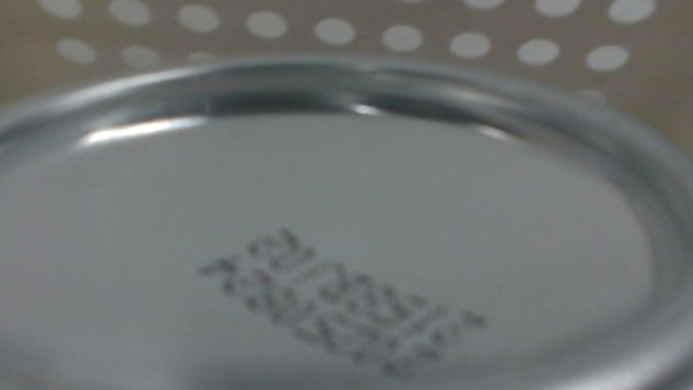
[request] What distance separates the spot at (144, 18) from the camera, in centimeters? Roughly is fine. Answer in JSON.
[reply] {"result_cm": 21}
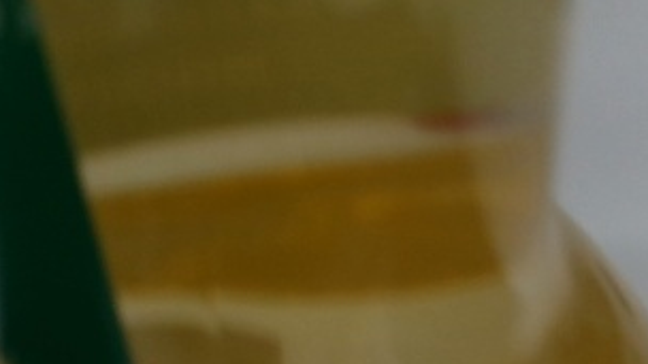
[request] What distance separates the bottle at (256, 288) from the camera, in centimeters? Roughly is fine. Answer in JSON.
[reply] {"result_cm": 28}
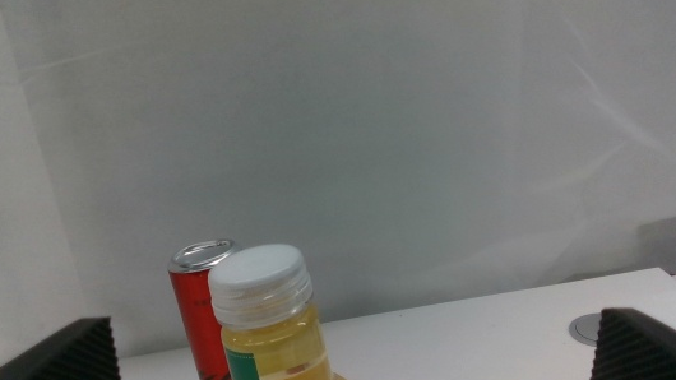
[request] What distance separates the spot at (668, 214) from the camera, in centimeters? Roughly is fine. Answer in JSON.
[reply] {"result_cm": 64}
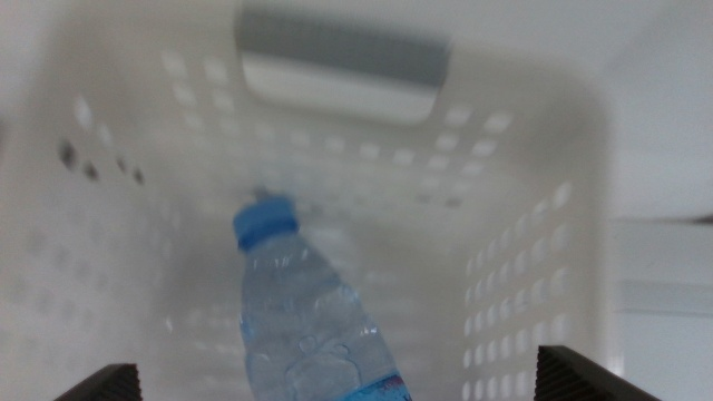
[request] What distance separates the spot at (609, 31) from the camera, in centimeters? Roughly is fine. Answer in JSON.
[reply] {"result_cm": 16}
